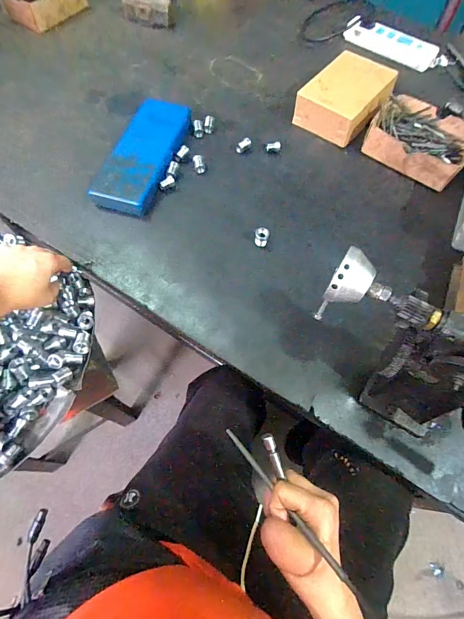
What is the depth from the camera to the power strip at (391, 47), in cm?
72.8
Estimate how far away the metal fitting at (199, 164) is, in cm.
56.5
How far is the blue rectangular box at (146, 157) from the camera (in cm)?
56.2
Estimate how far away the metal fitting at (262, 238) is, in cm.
50.2
